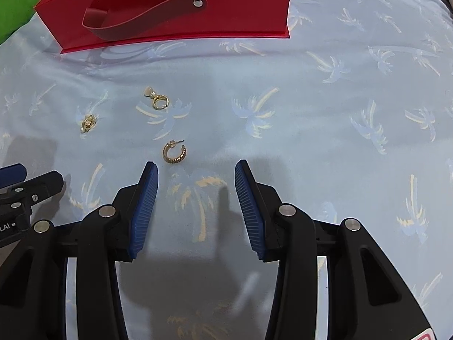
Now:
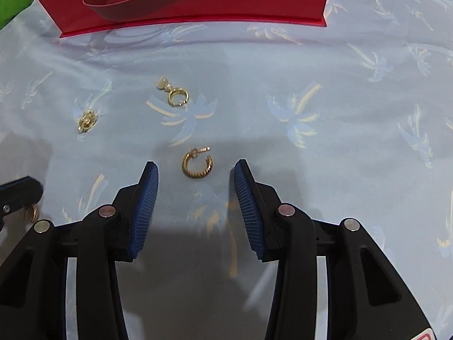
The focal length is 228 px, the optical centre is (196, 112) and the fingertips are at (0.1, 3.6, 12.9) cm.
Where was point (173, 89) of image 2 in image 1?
[156, 95]
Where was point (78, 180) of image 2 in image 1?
[82, 172]
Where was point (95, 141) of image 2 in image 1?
[95, 139]
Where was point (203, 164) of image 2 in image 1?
[178, 151]
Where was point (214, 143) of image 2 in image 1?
[187, 136]
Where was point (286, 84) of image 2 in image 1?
[249, 89]
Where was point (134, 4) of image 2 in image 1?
[125, 26]
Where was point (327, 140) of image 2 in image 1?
[281, 132]
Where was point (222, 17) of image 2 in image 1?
[198, 34]
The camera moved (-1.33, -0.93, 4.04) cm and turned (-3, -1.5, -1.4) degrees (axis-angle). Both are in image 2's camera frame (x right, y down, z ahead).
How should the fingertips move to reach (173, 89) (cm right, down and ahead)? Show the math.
Match in image 1: (156, 95)
Lens distortion: small
Without the rotation = (156, 95) rotated by (3, 1.5, 1.4) degrees = (163, 82)
Parallax in x = 163 - 173 = -10 px
Pixels from centre = 163 - 196 = -33 px
Depth = (focal length * move right - pixels from centre * move ahead) / parallax = (228 * (-1.33) - (-33) * 4.04) / (-10) = (-303.24 - (-133.32)) / (-10) = -169.92 / (-10) = 17.0 cm
Right of the camera = (x - centre x) * depth / focal length = (173 - 196) * 17.0 / 228 = -1.7 cm
Down from the camera = (y - centre y) * depth / focal length = (89 - 112) * 17.0 / 228 = -1.7 cm
Offset = (right, down, depth) - fingertips = (-1.7, -1.7, 17.0) - (0.1, 3.6, 12.9) = (-1.8, -5.3, 4.1) cm
If I closed now, would that point be between the fingertips? no
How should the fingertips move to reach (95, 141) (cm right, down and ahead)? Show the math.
Match in image 1: (95, 139)
Lens distortion: small
Without the rotation = (95, 139) rotated by (3, 1.5, 1.4) degrees = (102, 124)
Parallax in y = 124 - 141 = -17 px
Pixels from centre = 124 - 112 = 12 px
Depth = (focal length * move down - pixels from centre * move ahead) / parallax = (228 * (-0.93) - 12 * 4.04) / (-17) = (-212.04 - 48.48) / (-17) = -260.52 / (-17) = 15.3 cm
Right of the camera ≈ -7.3 cm
Down from the camera ≈ 2.1 cm
Offset = (right, down, depth) - fingertips = (-7.3, 2.1, 15.3) - (0.1, 3.6, 12.9) = (-7.4, -1.5, 2.4) cm
If I closed now, would that point be between the fingertips? no
